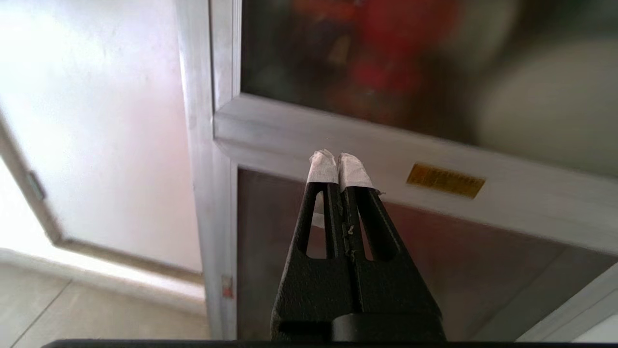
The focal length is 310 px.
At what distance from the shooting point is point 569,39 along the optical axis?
1.023ft

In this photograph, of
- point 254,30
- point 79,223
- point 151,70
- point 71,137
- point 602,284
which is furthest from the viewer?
point 79,223

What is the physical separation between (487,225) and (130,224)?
39.13 inches

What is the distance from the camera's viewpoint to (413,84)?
0.362m

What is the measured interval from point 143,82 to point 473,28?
0.608m

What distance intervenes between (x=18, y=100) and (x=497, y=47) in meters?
1.015

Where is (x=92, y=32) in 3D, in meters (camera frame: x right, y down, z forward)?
(-0.421, -0.277, 0.598)

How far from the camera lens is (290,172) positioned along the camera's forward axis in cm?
46.7

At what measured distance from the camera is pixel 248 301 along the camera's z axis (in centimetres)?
73.4

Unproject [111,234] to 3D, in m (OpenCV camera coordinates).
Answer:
(-0.678, 0.200, 1.055)

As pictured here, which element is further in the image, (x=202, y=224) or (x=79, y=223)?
(x=79, y=223)

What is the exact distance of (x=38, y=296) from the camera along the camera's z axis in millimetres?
1114

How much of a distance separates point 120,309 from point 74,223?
14.02 inches

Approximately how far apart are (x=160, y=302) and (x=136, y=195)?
1.648 ft

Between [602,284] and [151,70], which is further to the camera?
[151,70]

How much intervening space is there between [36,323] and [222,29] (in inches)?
51.50

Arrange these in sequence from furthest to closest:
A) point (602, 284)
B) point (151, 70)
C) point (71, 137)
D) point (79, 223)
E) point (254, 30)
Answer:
1. point (79, 223)
2. point (71, 137)
3. point (151, 70)
4. point (602, 284)
5. point (254, 30)

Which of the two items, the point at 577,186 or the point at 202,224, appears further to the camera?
the point at 202,224

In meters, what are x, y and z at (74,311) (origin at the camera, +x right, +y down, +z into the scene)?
(-0.852, 0.490, 1.116)

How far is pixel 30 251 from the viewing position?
1.163 m

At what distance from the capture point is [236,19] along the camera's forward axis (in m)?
0.349

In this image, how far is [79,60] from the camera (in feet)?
2.116

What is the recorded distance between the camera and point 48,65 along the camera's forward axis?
0.673 metres
